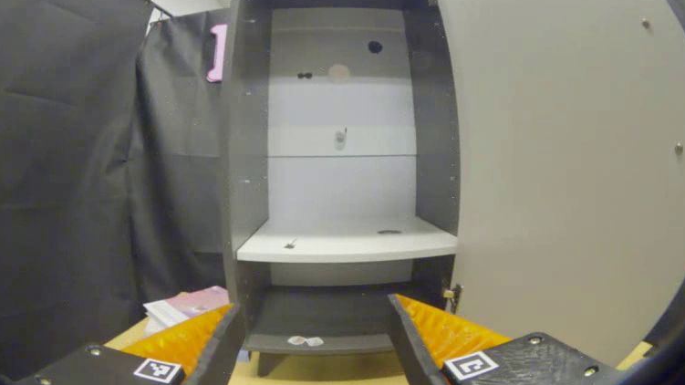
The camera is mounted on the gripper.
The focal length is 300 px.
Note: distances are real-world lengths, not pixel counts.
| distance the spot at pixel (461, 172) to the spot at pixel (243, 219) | 374 mm |
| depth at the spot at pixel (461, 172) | 445 mm |
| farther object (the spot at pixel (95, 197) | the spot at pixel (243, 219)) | the spot at pixel (95, 197) |
